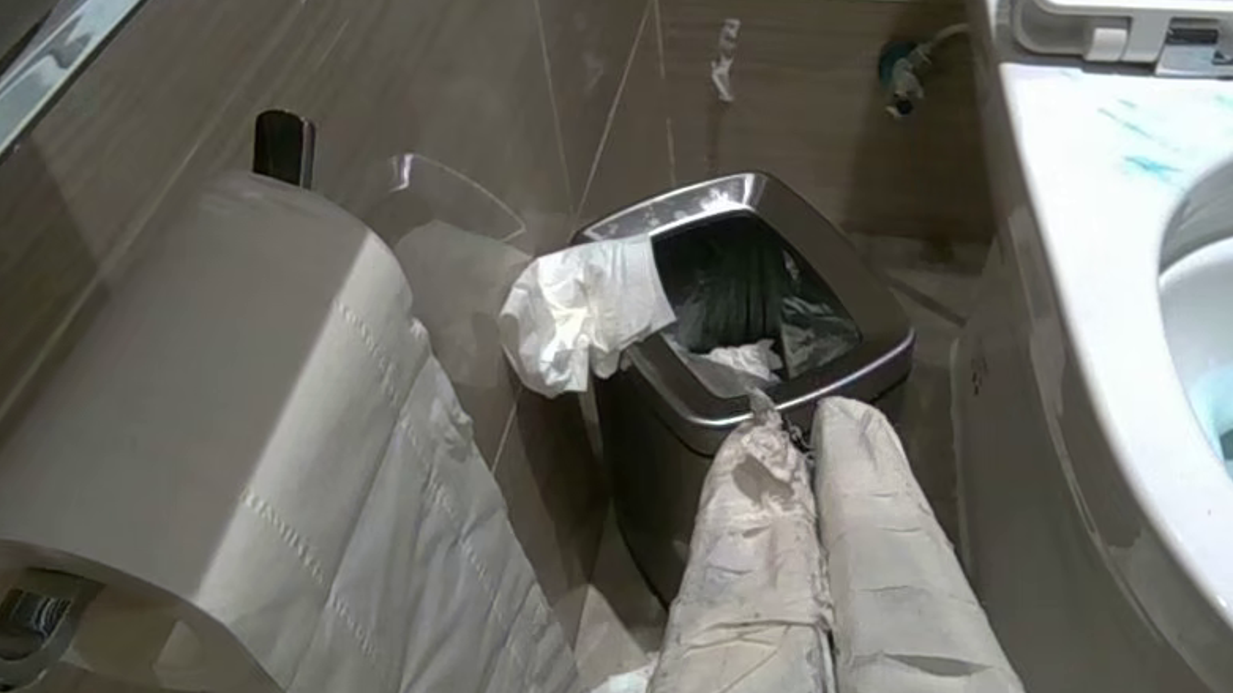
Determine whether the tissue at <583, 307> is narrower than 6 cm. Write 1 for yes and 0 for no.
0

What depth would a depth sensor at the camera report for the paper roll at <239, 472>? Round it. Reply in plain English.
About 20 cm.

